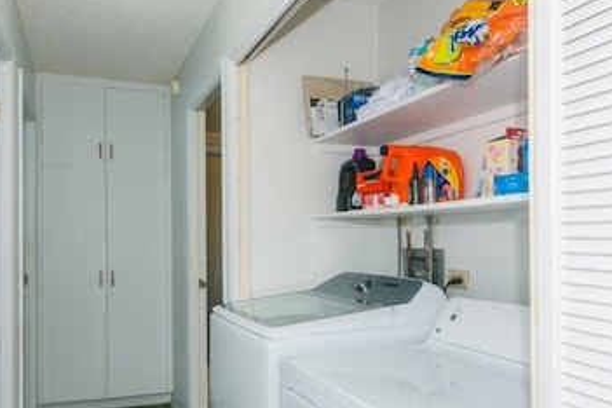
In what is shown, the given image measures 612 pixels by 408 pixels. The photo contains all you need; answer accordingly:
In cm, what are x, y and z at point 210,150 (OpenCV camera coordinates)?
(-71, -38, 355)

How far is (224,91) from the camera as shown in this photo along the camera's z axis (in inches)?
90.2

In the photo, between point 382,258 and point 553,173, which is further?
point 382,258

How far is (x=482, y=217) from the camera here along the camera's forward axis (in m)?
1.96

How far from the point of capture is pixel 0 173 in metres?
2.11

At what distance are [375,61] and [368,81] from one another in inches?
4.1

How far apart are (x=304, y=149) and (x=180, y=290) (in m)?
1.48

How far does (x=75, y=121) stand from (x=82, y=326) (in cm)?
146

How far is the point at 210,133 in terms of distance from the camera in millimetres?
3581

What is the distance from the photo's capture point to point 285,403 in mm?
1466

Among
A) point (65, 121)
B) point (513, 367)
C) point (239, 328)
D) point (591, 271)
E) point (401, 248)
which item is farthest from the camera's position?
point (65, 121)

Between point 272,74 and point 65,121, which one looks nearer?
point 272,74

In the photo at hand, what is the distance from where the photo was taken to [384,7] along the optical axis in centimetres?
255

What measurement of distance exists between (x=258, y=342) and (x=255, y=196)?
87 cm

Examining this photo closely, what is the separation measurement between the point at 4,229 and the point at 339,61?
5.84 ft

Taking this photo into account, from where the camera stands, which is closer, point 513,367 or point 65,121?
point 513,367

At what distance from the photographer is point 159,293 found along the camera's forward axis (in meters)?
3.54

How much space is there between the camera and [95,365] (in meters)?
3.32

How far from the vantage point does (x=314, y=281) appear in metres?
2.39

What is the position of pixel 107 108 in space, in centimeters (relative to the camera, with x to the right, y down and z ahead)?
(-145, -69, 345)

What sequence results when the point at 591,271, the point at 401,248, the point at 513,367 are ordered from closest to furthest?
the point at 591,271
the point at 513,367
the point at 401,248

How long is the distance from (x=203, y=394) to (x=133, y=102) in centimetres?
212

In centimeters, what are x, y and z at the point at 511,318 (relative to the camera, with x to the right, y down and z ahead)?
(57, 33, 150)
